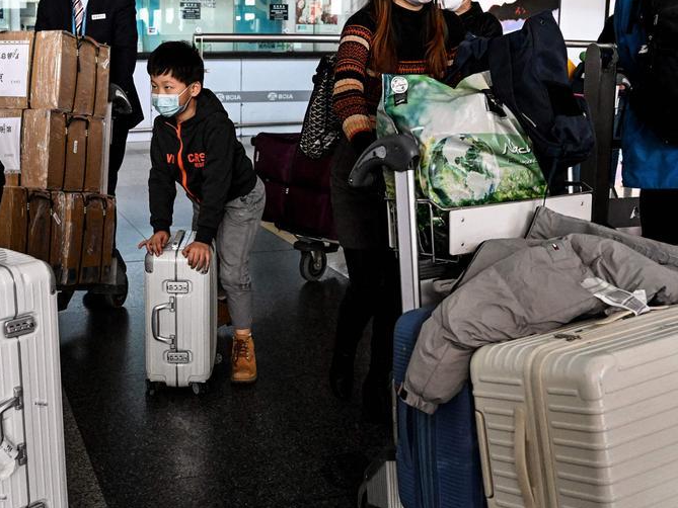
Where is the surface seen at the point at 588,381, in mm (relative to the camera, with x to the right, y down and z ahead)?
(448, 229, 1693)

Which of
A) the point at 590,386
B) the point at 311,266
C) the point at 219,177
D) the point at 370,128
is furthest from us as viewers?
the point at 311,266

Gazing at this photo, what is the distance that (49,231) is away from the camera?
4162 mm

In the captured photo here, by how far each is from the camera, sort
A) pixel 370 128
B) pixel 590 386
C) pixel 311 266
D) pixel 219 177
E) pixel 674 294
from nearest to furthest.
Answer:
pixel 590 386 → pixel 674 294 → pixel 370 128 → pixel 219 177 → pixel 311 266

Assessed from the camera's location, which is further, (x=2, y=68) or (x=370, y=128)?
(x=2, y=68)

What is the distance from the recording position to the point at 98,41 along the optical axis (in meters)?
4.67

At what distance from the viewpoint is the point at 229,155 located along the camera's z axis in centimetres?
357

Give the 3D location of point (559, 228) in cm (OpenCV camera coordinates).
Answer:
(56, -7, 241)

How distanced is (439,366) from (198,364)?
174 cm

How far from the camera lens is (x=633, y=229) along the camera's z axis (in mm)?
6441

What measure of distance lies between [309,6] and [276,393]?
999 cm

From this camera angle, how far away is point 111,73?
4824 mm

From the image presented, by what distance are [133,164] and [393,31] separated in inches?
300

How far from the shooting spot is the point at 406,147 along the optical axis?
7.42 feet

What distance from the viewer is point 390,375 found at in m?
3.24

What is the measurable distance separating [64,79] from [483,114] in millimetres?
2324

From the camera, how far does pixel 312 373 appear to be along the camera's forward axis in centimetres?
386

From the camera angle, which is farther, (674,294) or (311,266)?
(311,266)

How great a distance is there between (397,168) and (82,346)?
7.74 ft

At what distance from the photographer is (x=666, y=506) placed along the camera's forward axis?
1.78 metres

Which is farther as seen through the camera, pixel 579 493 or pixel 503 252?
pixel 503 252

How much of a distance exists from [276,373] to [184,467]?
93 cm

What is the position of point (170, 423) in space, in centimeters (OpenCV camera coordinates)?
(-60, 60, 334)
